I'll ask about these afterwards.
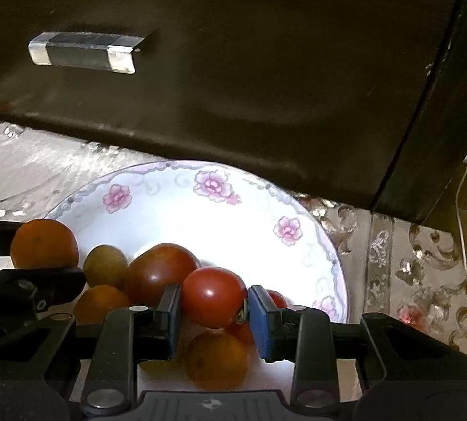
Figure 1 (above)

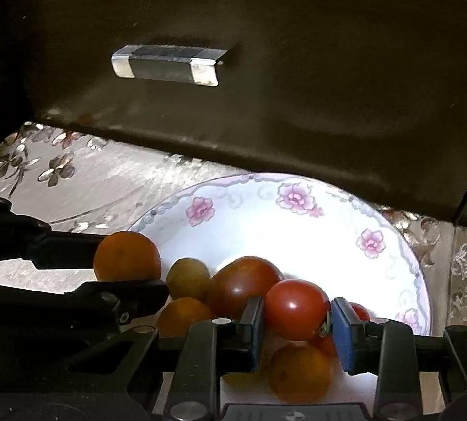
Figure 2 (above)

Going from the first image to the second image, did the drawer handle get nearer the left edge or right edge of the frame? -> right edge
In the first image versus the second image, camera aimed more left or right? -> right
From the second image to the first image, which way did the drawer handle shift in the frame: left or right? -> left
